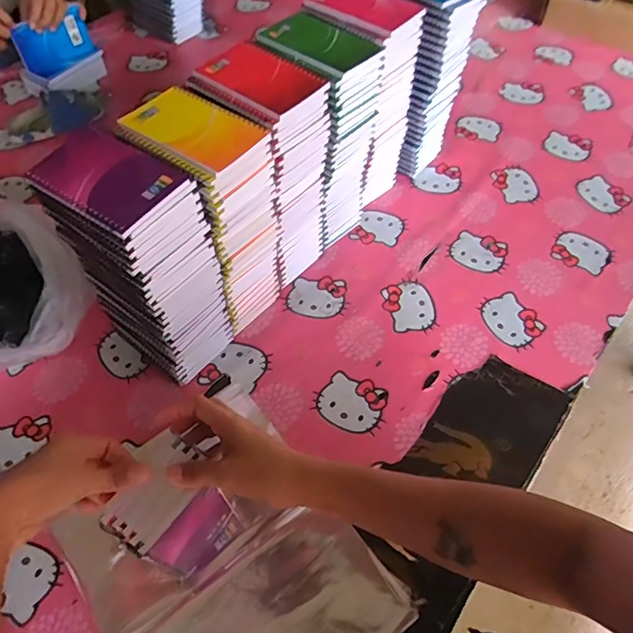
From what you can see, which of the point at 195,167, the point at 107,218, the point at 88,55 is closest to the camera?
the point at 107,218

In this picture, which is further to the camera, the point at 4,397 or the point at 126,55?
the point at 126,55

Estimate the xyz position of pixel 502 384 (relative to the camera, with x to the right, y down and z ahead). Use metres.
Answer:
(0.240, 0.088, 0.655)

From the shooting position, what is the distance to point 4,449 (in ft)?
1.97

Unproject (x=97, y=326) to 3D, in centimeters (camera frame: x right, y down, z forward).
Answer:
(-30.0, 1.4, 69.4)

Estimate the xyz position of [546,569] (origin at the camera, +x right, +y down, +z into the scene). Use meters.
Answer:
(0.168, 0.185, 0.372)

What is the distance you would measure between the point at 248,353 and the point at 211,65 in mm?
347

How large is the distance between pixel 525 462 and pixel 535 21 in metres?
1.05

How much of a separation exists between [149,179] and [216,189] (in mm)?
61

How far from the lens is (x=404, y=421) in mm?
623

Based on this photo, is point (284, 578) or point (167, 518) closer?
point (167, 518)

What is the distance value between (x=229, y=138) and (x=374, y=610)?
1.618 feet

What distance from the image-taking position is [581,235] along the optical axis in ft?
2.62

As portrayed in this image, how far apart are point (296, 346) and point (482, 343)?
0.825 feet

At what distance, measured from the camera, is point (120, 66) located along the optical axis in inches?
41.90

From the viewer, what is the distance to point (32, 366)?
66.5cm

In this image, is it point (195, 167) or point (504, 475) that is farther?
point (504, 475)

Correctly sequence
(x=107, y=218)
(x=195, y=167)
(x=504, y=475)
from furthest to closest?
(x=504, y=475), (x=195, y=167), (x=107, y=218)

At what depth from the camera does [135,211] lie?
43.4 centimetres

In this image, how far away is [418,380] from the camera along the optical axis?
654 mm

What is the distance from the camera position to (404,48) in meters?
0.64

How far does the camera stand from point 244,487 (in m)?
0.42

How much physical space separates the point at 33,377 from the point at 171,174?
37.3cm
